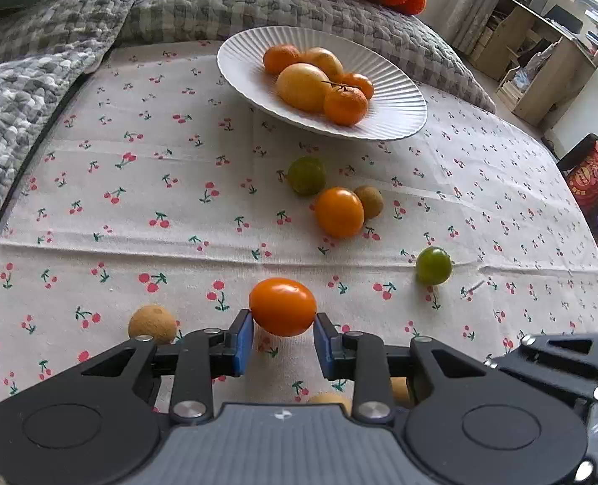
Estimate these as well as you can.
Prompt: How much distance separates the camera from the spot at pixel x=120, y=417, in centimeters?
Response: Close to 5.1 cm.

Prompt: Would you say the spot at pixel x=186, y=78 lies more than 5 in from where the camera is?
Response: Yes

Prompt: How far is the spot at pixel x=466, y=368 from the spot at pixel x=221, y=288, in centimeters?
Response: It's about 14.1 cm.

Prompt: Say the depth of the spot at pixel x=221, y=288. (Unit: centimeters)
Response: About 17.9 cm.

